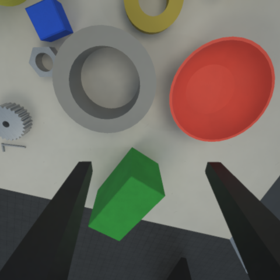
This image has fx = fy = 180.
### What's the spatial distance between the block located at (127, 195) and the bowl located at (221, 88) in millimetres? No need to be exact.
184mm

### Estimate the true distance between the nut located at (38, 60) and the hex key located at (10, 145). Give it in millimetres. No need to be exact.
138mm

### Depth of the gear located at (14, 119) from the viewer in millimetres? No need to be exact.
234mm

### What is the distance between the camera and the block located at (127, 195) in millimetres? No need to be exact.
224mm

### Compare the bowl located at (221, 88) with pixel (1, 163): which one is closer to the camera?
the bowl located at (221, 88)

### Give me the depth of pixel (144, 259). Give it in millimetres. No need to be exact.
1436mm

### So how far away from us is the hex key located at (10, 145) in this picture in millimetres? No need to be exact.
269mm

### How far is the gear located at (14, 119) located from pixel (227, 262) in millimetres? No need to be exact.
1813mm

